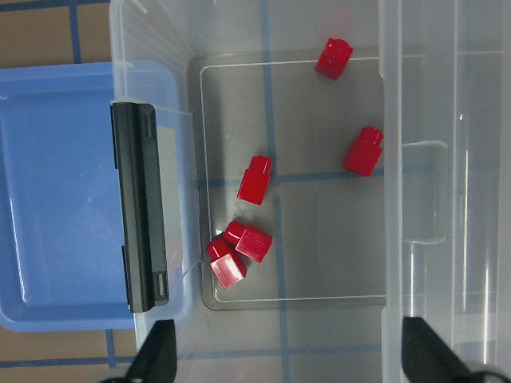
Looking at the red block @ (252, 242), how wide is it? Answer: Approx. 3.6 centimeters.
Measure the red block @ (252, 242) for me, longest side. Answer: Approx. 5.7 centimeters.
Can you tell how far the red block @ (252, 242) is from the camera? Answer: Approx. 44.4 centimeters.
